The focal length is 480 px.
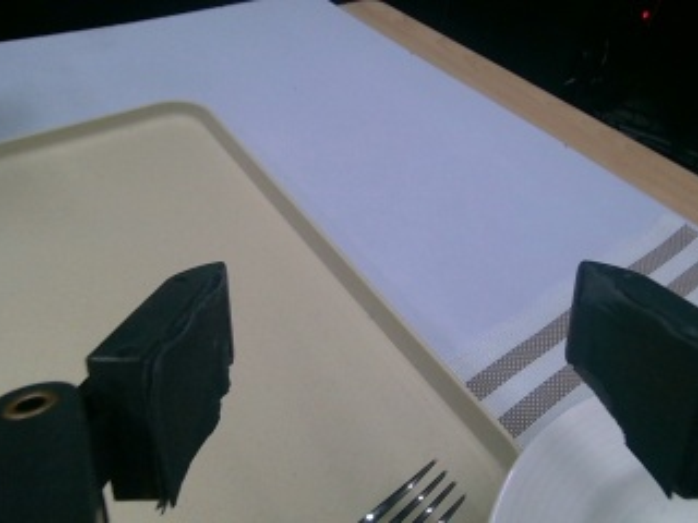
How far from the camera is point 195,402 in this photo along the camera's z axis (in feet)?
0.244

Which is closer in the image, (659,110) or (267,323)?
(267,323)

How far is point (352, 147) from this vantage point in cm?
37.3

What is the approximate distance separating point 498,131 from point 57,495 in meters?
0.412

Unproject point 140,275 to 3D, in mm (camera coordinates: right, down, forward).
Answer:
(-118, 8, 270)

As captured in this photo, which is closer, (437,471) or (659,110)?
(437,471)

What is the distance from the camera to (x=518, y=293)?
11.01 inches

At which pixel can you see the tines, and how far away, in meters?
(419, 502), 0.197 meters

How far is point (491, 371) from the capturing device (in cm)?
24.3

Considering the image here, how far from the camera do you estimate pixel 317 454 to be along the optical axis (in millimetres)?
209

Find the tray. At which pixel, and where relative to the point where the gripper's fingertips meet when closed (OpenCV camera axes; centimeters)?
[29, 249], offset (-19.7, -1.3, 16.6)

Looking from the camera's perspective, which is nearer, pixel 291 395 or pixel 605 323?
pixel 605 323

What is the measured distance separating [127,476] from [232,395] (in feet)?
0.541

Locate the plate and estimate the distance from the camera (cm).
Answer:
(574, 482), 17.7 cm

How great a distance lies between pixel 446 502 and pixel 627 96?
1918 mm

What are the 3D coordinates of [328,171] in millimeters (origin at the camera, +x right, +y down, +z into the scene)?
(-15, -67, 351)

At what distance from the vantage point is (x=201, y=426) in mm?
77

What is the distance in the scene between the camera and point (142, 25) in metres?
0.506

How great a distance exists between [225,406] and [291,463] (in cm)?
4.1

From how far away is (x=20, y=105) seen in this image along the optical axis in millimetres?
386
